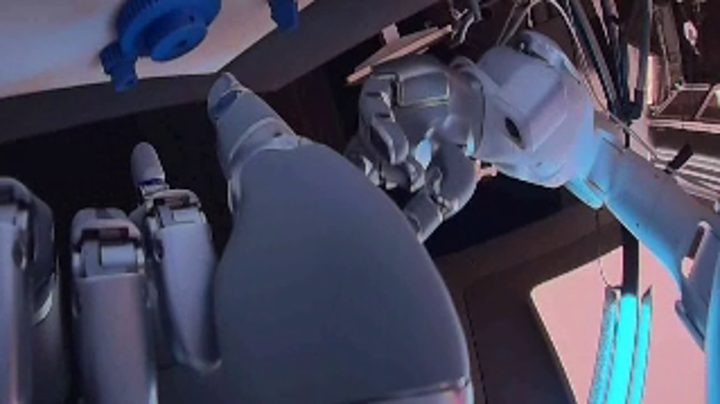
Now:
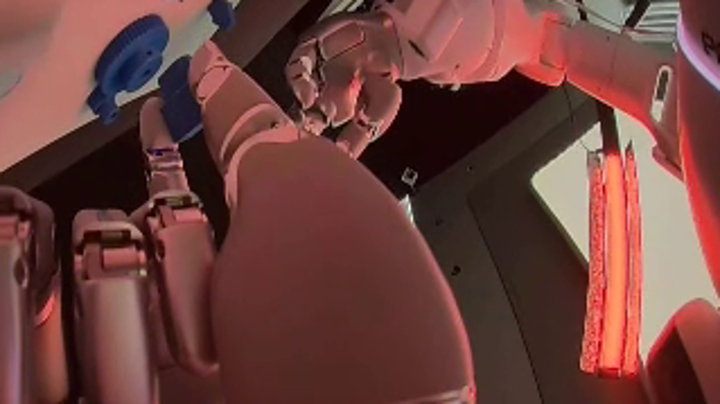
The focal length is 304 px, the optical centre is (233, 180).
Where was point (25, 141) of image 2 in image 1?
[11, 76]
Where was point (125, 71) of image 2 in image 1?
[155, 30]
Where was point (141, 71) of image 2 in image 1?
[175, 38]
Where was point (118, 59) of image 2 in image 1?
[150, 12]
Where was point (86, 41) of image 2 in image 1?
out of view
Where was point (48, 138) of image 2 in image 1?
[42, 84]
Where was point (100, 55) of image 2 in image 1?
out of view
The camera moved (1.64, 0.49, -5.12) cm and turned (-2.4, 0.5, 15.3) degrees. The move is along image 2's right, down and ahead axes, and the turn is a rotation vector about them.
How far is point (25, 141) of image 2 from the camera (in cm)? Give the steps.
Match in image 1: (11, 76)
Lens distortion: too large to triangulate
Depth ≈ 18.1 cm
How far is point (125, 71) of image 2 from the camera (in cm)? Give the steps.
Match in image 1: (155, 30)
Lens distortion: too large to triangulate
Depth ≈ 19.8 cm
